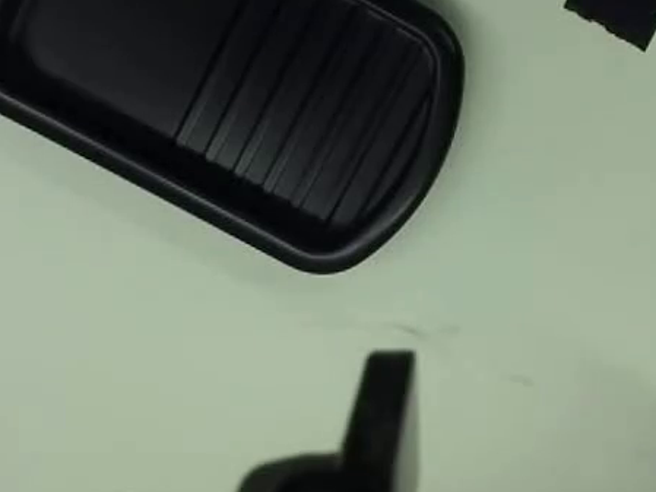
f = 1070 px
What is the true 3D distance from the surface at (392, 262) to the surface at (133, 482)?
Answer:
~8.0 in.
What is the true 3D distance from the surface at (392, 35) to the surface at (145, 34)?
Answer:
~5.2 in.
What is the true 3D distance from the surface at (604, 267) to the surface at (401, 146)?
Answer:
~5.2 in.
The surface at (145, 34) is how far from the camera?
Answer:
~23.3 in.
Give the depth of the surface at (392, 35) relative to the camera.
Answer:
~22.5 in.
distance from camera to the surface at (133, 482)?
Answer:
~25.8 in.
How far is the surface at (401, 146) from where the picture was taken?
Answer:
~22.9 in.
